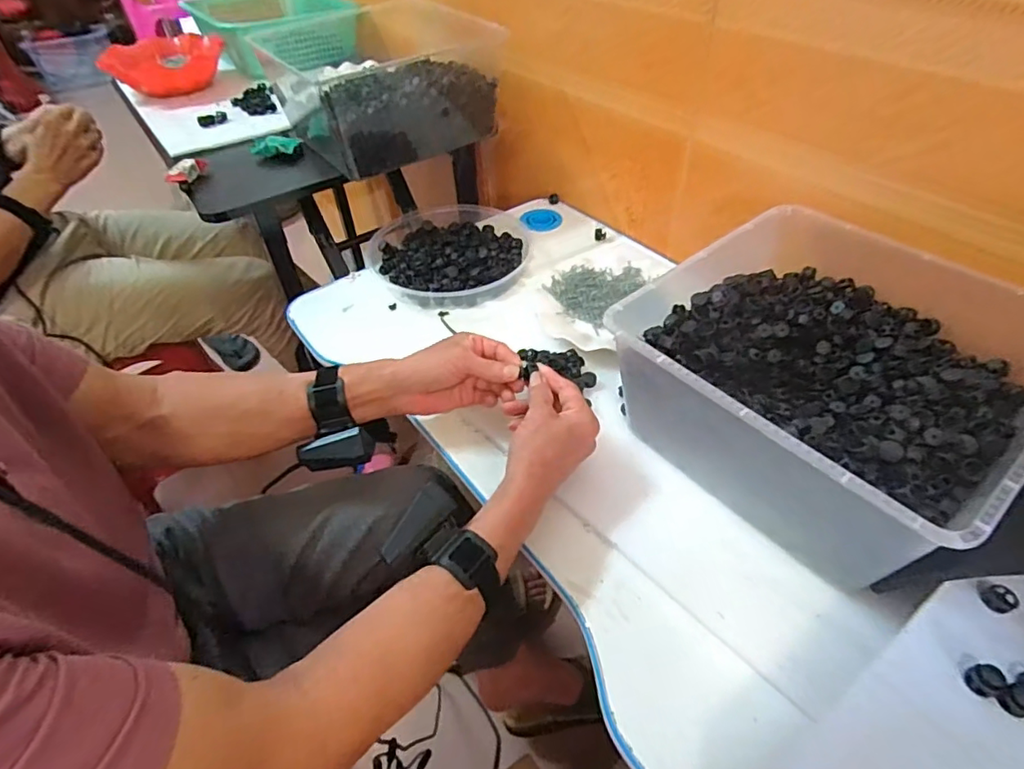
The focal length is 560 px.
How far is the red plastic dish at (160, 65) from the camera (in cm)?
108.2
